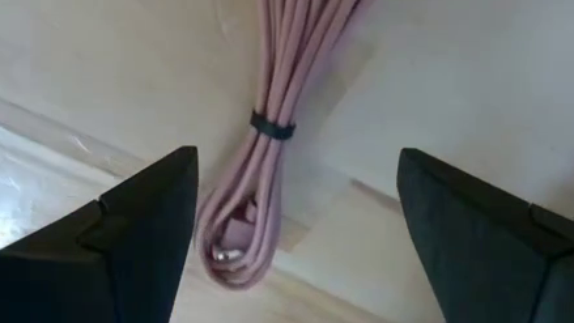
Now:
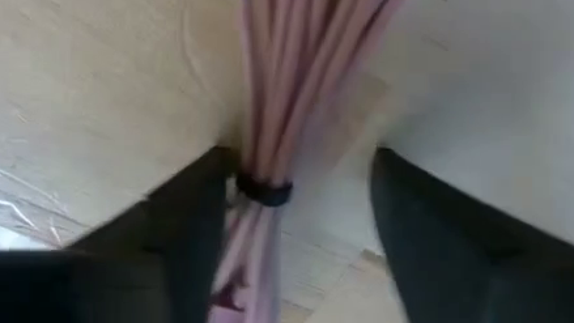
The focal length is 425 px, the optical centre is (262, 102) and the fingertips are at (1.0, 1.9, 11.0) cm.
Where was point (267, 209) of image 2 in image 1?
[274, 143]
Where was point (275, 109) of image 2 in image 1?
[283, 66]
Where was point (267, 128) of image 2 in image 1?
[276, 82]
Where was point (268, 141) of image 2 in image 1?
[277, 92]
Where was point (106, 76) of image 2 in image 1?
[153, 37]
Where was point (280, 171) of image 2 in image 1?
[286, 115]
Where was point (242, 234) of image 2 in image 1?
[254, 163]
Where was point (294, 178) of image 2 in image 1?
[297, 120]
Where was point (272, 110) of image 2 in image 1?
[281, 67]
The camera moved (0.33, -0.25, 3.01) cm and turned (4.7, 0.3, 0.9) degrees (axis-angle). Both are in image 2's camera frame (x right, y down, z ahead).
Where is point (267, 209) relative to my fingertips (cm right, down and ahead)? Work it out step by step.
Same point in image 1: (274, 143)
Lens distortion: small
With the camera's turn undone = (274, 143) rotated by (-4.7, -0.3, -0.9) degrees = (273, 178)
Disparity in y = 178 - 209 = -31 px
Pixels from centre = 178 - 102 = 76 px
Depth = (focal length * move down - pixels from centre * move ahead) / disparity = (425 * (-0.25) - 76 * 3.01) / (-31) = (-106.25 - 228.76) / (-31) = -335.01 / (-31) = 10.8 cm
Right of the camera = (x - centre x) * depth / focal length = (267 - 262) * 10.8 / 425 = 0.1 cm
Down from the camera = (y - centre y) * depth / focal length = (209 - 102) * 10.8 / 425 = 2.7 cm
From the fingertips = (right, down, depth) - fingertips = (0.1, 2.7, 10.8) - (1.0, 1.9, 11.0) = (-0.9, 0.8, -0.2) cm
If I closed now, would that point be between the fingertips? yes
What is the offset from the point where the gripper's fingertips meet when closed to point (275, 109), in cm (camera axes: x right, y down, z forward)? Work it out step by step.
Same point in image 1: (283, 66)
Lens distortion: small
With the camera's turn undone = (283, 66) rotated by (-4.7, -0.3, -0.9) degrees = (280, 101)
Disparity in y = 101 - 109 = -8 px, too small to triangulate
Estimated depth ≈ 10.0 cm
Right of the camera = (x - centre x) * depth / focal length = (275 - 262) * 10.0 / 425 = 0.3 cm
Down from the camera = (y - centre y) * depth / focal length = (109 - 102) * 10.0 / 425 = 0.2 cm
From the fingertips = (right, down, depth) - fingertips = (0.3, 0.2, 10.0) - (1.0, 1.9, 11.0) = (-0.7, -1.7, -1.0) cm
If I closed now, would that point be between the fingertips? no
